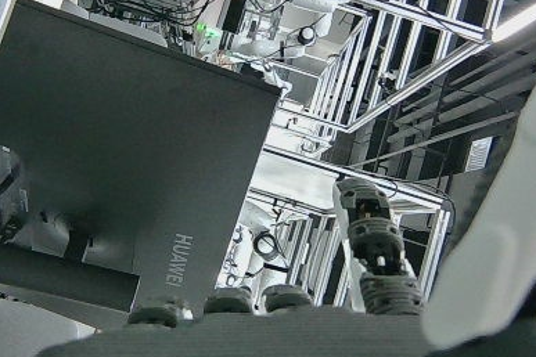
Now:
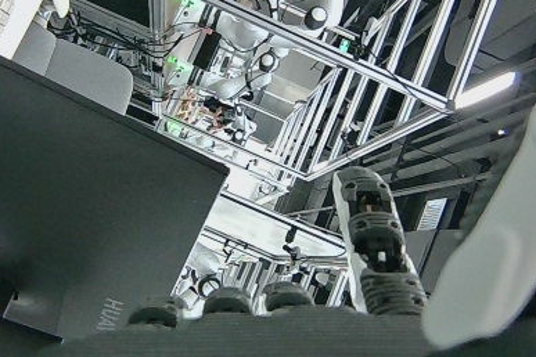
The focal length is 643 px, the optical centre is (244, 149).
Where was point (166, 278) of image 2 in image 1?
[230, 207]
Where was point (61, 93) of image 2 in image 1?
[114, 36]
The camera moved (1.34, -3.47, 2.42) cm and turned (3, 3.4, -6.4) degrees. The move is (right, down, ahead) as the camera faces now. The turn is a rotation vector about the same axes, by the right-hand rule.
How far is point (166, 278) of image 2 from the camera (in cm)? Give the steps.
In image 1: (230, 207)
Lens distortion: small
With the camera's turn undone = (230, 207) rotated by (-3, -3.4, 6.4) degrees = (183, 237)
Parallax in y = 237 - 278 = -41 px
Pixels from centre = 237 - 149 = 88 px
Depth = (focal length * move down - pixels from centre * move ahead) / parallax = (643 * (-3.47) - 88 * 2.42) / (-41) = (-2231.21 - 212.96) / (-41) = -2444.17 / (-41) = 59.6 cm
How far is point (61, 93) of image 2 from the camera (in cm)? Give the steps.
In image 1: (114, 36)
Lens distortion: small
With the camera's turn undone = (114, 36) rotated by (-3, -3.4, 6.4) degrees = (87, 53)
Parallax in y = 53 - 93 = -40 px
Pixels from centre = 53 - 149 = -96 px
Depth = (focal length * move down - pixels from centre * move ahead) / parallax = (643 * (-3.47) - (-96) * 2.42) / (-40) = (-2231.21 - (-232.32)) / (-40) = -1998.89 / (-40) = 50.0 cm
